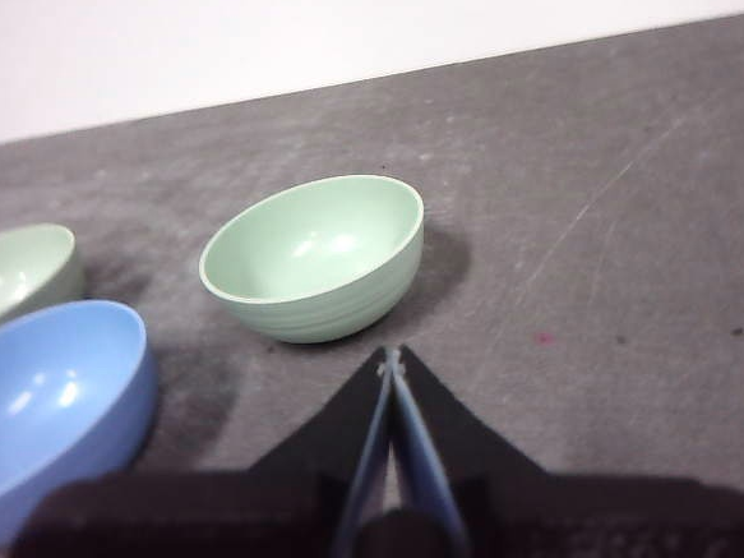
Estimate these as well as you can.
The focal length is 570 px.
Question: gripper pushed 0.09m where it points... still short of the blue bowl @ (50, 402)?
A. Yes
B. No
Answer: A. Yes

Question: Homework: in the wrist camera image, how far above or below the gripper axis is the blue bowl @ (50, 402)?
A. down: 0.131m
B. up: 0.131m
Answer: A. down: 0.131m

